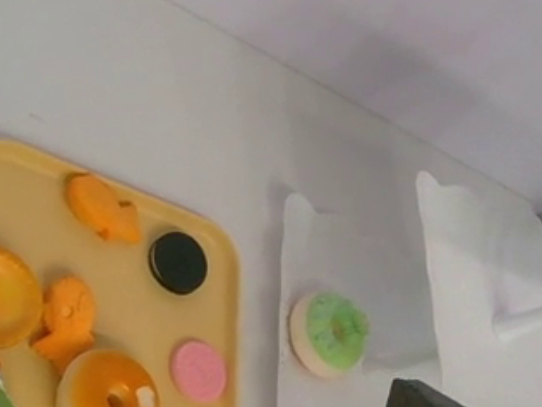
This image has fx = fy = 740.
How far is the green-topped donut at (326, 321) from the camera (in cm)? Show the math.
Physical span ≈ 6.9 cm
Edge pixels: (329, 292), (329, 376)
Span in the image = 376 - 292 = 84 px
Distance from the camera = focal length × physical span / span in the image = 740 × 6.9 / 84 = 60.8 cm
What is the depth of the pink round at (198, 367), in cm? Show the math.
Physical span ≈ 4.5 cm
Edge pixels: (198, 340), (198, 402)
Span in the image = 402 - 340 = 62 px
Distance from the camera = focal length × physical span / span in the image = 740 × 4.5 / 62 = 53.7 cm
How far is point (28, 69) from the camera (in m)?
0.54
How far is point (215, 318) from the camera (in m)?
0.56
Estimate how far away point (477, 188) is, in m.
0.87
